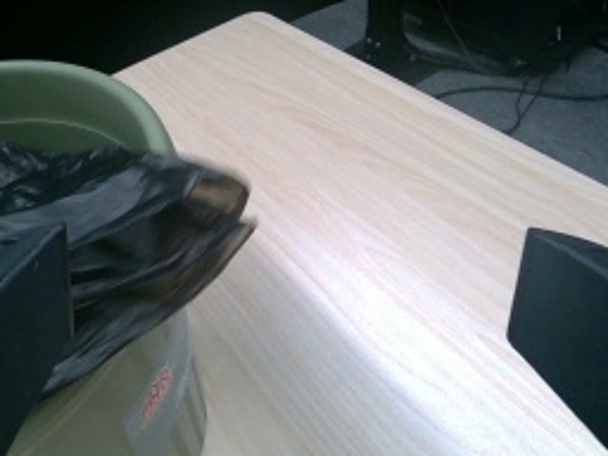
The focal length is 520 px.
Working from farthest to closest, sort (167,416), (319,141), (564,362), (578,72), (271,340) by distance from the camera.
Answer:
1. (578,72)
2. (319,141)
3. (271,340)
4. (167,416)
5. (564,362)

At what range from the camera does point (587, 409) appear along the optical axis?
85 millimetres

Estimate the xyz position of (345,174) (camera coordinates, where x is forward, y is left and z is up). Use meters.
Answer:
(0.459, -0.035, 0.047)

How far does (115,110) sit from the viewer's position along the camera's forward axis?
21.9 centimetres

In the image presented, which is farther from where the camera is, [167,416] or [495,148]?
[495,148]

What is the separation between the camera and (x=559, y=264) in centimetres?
8.8

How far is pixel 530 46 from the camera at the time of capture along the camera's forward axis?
1.580m

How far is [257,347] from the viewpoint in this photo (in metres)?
0.351

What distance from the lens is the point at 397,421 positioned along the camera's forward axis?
31.6cm

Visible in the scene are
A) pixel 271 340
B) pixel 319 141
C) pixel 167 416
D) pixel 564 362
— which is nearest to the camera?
pixel 564 362

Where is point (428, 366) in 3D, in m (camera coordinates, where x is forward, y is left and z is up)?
(0.339, -0.077, -0.087)

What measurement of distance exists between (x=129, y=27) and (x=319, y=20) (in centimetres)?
75.5

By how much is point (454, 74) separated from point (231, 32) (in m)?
1.227

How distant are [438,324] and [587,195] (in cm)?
17.3

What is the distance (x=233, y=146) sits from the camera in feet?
1.614

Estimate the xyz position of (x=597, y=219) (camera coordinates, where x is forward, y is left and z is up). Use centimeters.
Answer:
(41.3, -21.6, 0.7)

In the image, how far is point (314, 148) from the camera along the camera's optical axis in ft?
1.586

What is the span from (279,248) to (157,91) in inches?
10.83

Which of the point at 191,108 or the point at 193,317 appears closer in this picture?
the point at 193,317

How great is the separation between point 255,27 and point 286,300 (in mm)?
415

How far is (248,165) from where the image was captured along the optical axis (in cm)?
47.3

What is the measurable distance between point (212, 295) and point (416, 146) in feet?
0.755

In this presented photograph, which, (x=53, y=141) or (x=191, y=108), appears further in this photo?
(x=191, y=108)
